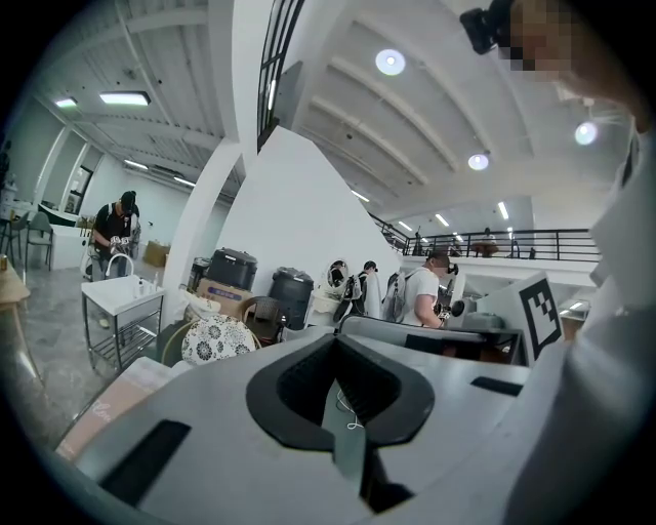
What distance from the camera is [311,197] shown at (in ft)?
9.163

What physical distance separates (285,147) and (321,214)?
153.3 centimetres

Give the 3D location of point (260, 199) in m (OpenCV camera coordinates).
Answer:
(-1.192, -1.056, 2.439)

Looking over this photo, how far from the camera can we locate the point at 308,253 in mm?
2804

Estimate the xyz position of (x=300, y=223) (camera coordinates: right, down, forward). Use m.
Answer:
(-0.530, -0.682, 2.730)

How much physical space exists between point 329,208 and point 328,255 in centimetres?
93.4

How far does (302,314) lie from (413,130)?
598.6 centimetres

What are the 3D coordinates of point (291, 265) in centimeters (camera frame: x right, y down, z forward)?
(-67.7, 7.7, 267.3)

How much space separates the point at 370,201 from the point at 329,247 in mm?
5510

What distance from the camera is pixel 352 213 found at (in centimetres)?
319.3

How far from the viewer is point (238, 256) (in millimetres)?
1725

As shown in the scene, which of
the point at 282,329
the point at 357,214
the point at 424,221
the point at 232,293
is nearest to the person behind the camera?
the point at 282,329

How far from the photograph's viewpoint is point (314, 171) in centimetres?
279.6

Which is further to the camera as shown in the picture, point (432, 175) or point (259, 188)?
point (432, 175)

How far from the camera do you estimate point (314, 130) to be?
15.273 feet

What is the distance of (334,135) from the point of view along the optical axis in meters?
4.707

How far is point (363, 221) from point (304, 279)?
199.9cm

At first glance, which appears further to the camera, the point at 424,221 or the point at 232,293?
the point at 424,221

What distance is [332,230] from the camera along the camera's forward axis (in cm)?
300.7

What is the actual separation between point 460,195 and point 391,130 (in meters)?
3.313

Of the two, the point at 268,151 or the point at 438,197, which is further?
the point at 438,197

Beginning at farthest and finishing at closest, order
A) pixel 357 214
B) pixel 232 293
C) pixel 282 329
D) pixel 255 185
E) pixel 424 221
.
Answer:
pixel 424 221, pixel 357 214, pixel 255 185, pixel 232 293, pixel 282 329

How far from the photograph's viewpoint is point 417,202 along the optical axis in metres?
5.789
